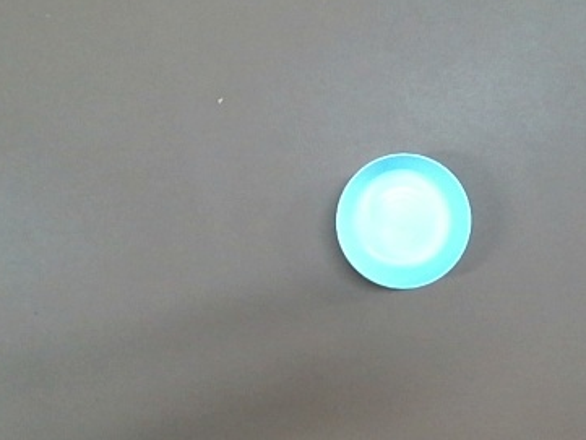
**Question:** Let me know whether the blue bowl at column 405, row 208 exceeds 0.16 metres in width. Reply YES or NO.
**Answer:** NO

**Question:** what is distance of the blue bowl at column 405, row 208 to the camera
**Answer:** ~0.596 metres

